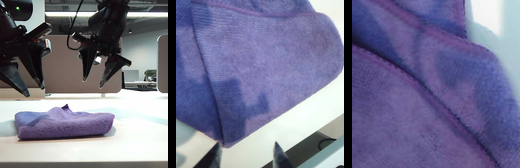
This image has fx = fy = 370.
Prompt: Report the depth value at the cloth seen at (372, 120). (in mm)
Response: ~197 mm

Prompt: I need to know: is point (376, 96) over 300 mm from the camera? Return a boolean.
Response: false

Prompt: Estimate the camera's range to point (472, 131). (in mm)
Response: ~169 mm

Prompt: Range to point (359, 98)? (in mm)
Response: ~194 mm

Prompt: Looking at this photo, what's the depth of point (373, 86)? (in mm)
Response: ~187 mm

